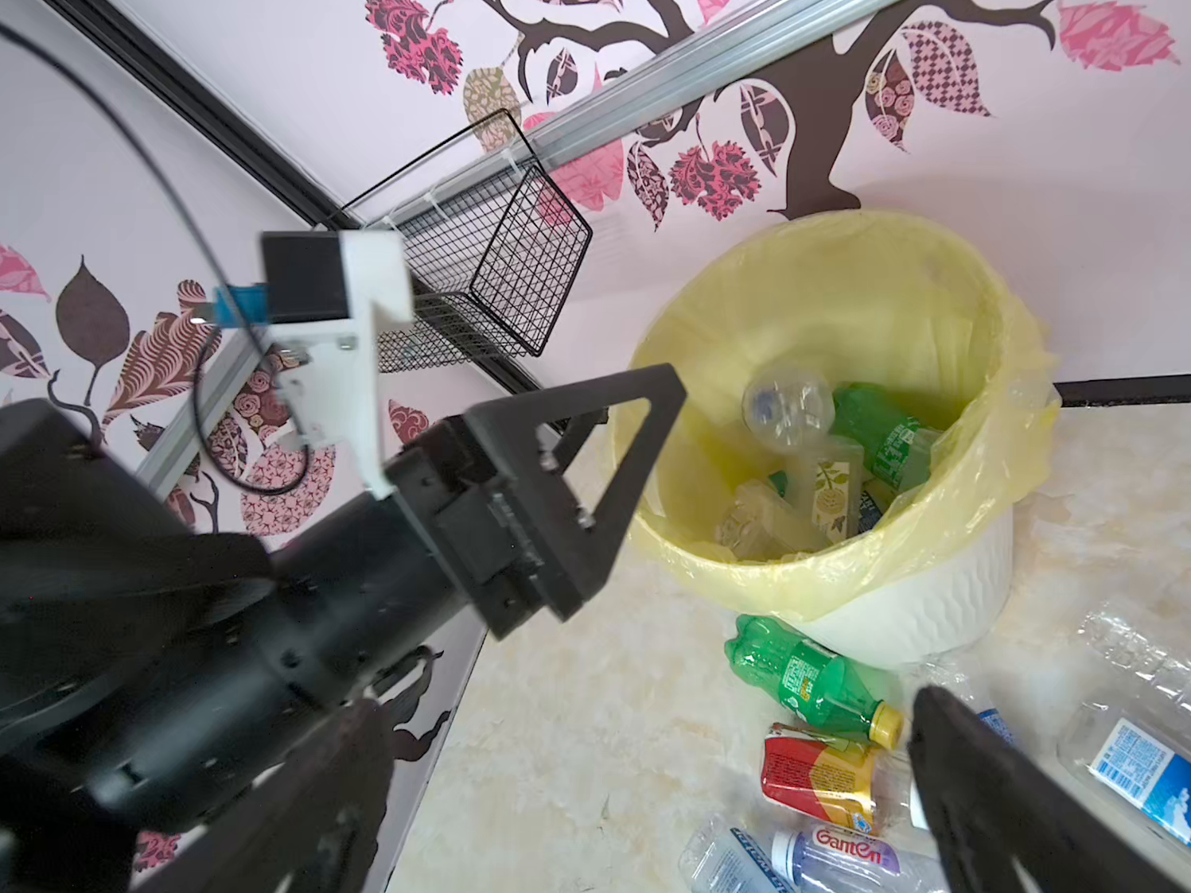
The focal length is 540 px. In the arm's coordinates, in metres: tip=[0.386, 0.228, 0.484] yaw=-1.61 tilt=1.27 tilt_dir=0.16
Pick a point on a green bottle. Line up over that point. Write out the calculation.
Green bottle: pixel (779, 661)
Where the gripper would land: (987, 884)
Gap right in the image ≈ -0.108 m
Gap up in the image ≈ 0.149 m
Image right, in the arm's axes = (cos(yaw), sin(yaw)) = (cos(-1.61), sin(-1.61)) = (-0.039, -0.999)
Image up, in the arm's axes = (-sin(yaw), cos(yaw)) = (0.999, -0.039)
Move = gap right · image right + gap up · image up = -0.108 · (-0.039, -0.999) + 0.149 · (0.999, -0.039) = (0.153, 0.102) m
Target = tip + move = (0.386, 0.228) + (0.153, 0.102) = (0.539, 0.330) m
Distance to move = √(0.153² + 0.102²) = 0.184 m
Lined up before the move (within 0.02 m)? 0.184 ≥ 0.02, so no
